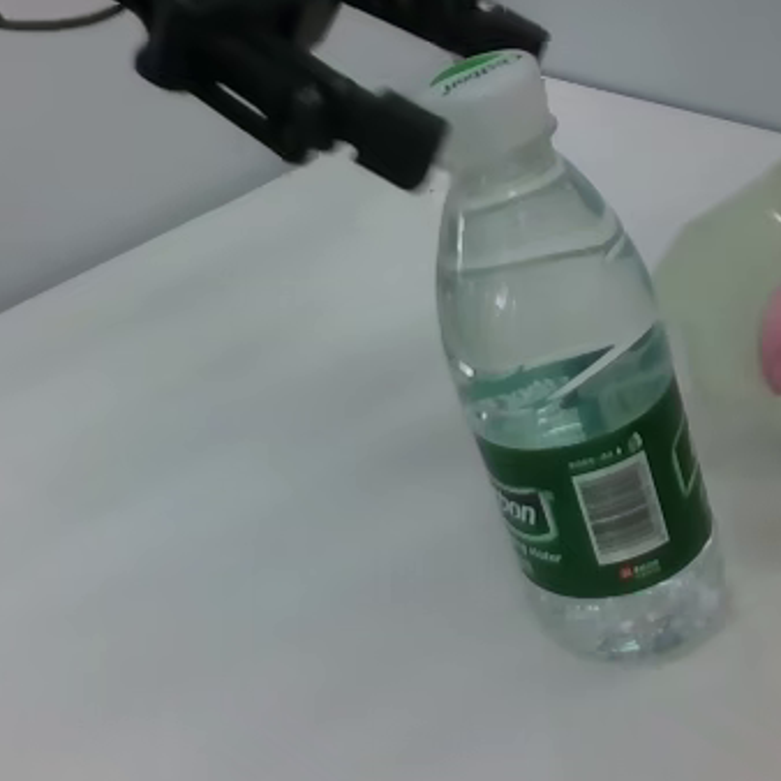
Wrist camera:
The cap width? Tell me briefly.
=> Edge to edge, the cap spans 2.5 centimeters.
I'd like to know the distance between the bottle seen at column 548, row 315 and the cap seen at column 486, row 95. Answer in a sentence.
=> The real-world distance between the bottle seen at column 548, row 315 and the cap seen at column 486, row 95 is approximately 6.0 centimeters.
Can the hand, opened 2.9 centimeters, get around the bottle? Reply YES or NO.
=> NO.
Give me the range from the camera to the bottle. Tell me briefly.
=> The depth at the bottle is 36.8 centimeters.
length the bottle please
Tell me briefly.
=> The length of the bottle is about 18.2 centimeters.
